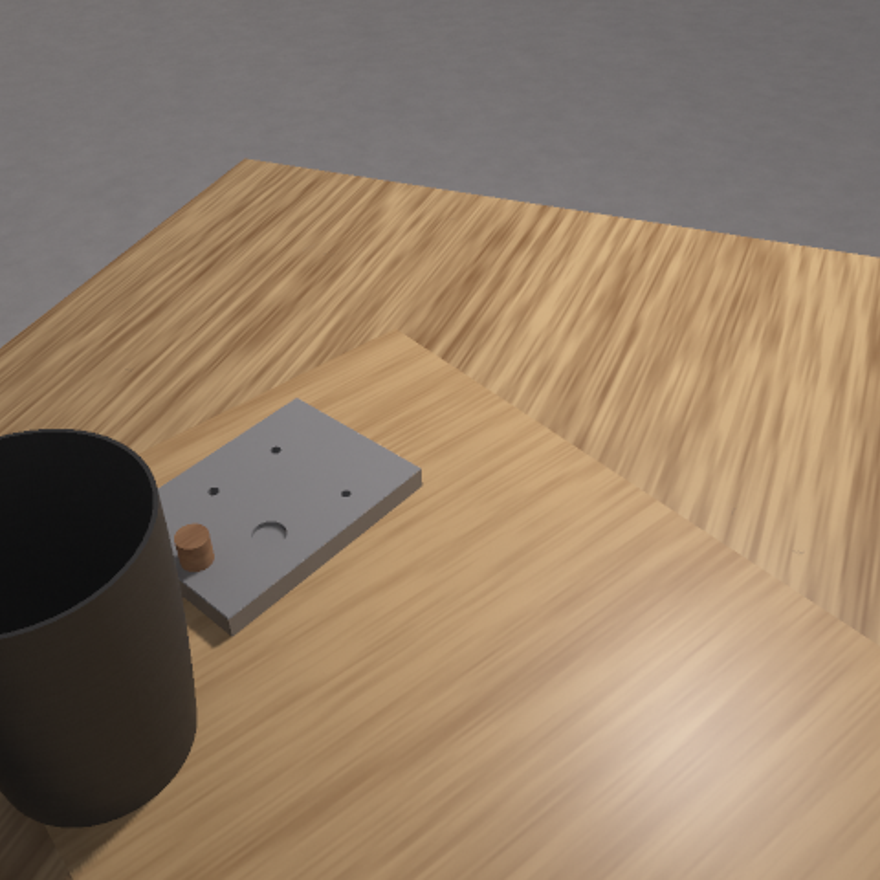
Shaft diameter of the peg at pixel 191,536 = 0.6in
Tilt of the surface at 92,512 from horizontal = 87°
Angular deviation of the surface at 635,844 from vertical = 90°
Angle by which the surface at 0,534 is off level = 87°
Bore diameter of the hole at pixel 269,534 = 0.7in
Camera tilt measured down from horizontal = 40°
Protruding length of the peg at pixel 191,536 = 0.6in
